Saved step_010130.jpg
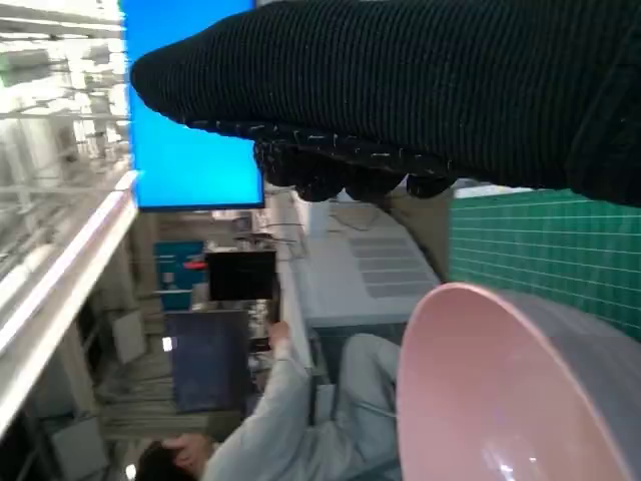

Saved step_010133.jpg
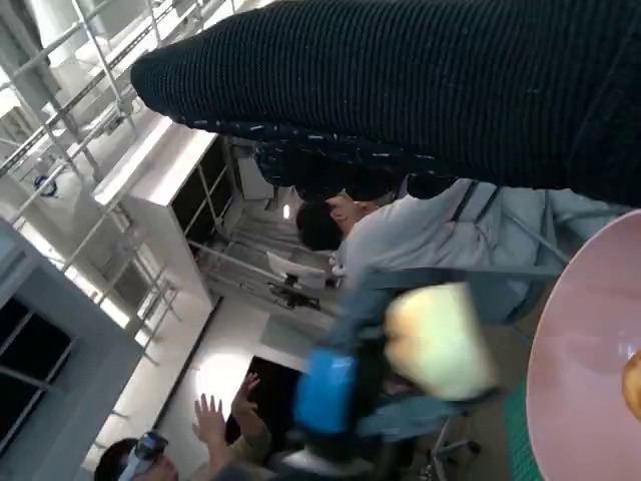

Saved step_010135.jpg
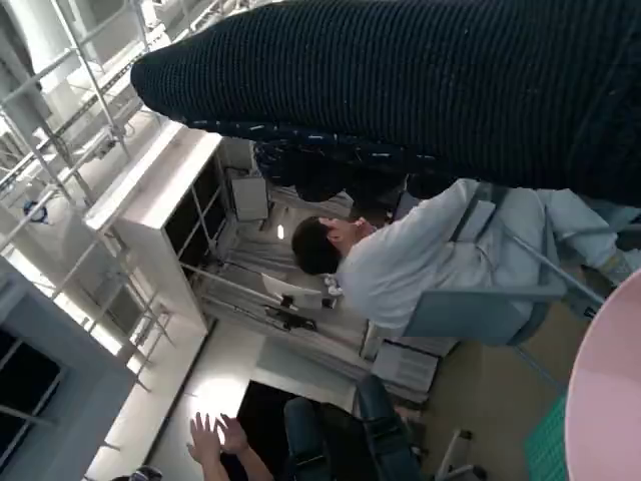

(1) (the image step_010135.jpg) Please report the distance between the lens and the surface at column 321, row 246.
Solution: Roughly 123.9 cm.
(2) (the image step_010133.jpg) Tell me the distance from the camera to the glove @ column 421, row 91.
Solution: Roughly 7.1 cm.
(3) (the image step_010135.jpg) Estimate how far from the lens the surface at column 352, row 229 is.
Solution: Roughly 123.3 cm.
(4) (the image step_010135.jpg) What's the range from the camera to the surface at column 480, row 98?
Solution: Roughly 7.4 cm.
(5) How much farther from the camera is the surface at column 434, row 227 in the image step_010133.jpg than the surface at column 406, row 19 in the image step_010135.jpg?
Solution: 93.4 cm.
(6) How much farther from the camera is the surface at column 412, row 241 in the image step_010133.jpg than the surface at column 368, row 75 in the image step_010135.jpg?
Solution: 95.1 cm.
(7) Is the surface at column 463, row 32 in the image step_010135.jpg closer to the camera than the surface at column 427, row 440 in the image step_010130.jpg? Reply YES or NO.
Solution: YES.
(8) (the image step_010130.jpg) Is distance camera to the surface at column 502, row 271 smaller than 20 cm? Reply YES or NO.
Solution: NO.
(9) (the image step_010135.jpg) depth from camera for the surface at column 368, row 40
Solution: Roughly 8.0 cm.
